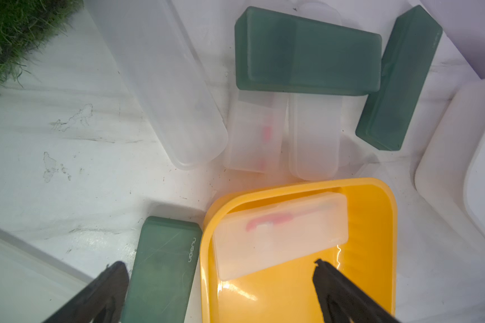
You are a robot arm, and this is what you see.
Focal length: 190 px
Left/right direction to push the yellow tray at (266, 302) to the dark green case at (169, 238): left.
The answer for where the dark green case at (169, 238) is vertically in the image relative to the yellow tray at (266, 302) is up.
